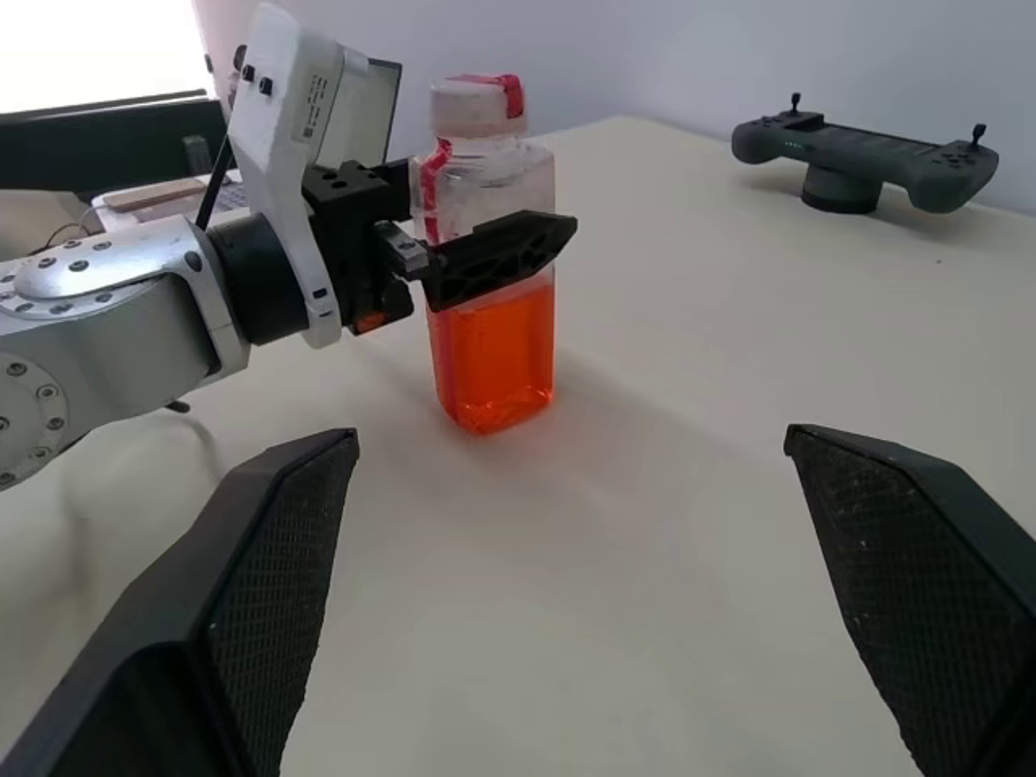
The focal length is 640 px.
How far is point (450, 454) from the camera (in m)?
0.311
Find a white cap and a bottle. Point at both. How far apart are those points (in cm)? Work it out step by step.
White cap: at (473, 106), depth ≈ 25.0 cm
Bottle: at (483, 174), depth ≈ 25.7 cm
Gap in the image plane ≈ 2.5 cm
Depth gap = 25.7 - 25.0 = 0.7 cm
Total distance = sqrt(gap in the image plane^2 + depth gap^2) = sqrt(2.5^2 + 0.7^2) = 2.6 cm
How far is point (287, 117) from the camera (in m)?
0.213
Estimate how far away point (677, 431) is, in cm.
32.1
